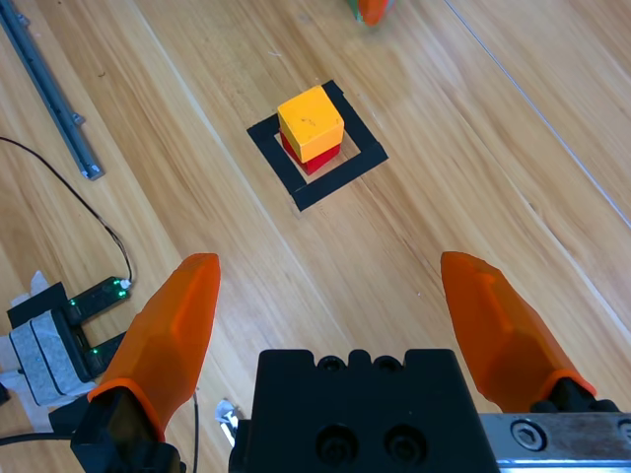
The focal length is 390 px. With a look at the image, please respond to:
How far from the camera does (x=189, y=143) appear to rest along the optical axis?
387mm

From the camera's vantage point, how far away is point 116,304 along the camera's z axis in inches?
14.15

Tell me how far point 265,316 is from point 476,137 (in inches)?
10.66

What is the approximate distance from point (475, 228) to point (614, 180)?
0.483 feet

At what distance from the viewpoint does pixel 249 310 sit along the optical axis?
357 millimetres

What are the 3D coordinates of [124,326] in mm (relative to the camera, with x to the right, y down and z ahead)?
(-176, 76, 355)

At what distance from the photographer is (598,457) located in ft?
0.231

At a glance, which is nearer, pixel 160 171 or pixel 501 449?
pixel 501 449

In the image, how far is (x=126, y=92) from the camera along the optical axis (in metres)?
0.398

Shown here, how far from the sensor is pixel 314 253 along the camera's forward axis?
36.5cm

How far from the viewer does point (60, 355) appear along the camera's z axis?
1.088 ft

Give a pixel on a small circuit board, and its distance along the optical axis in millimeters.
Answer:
[90,297], 348 millimeters

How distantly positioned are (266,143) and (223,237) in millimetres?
104

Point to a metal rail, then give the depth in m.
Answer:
[48, 88], 0.385 m

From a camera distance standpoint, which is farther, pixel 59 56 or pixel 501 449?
pixel 59 56

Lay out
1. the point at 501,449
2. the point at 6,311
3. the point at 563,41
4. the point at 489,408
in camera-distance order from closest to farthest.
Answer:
the point at 501,449 → the point at 489,408 → the point at 6,311 → the point at 563,41

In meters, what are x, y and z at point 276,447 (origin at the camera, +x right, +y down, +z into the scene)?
(-0.007, 0.034, 0.065)

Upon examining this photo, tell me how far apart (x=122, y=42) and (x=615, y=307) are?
558 mm

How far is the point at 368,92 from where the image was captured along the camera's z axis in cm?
39.4
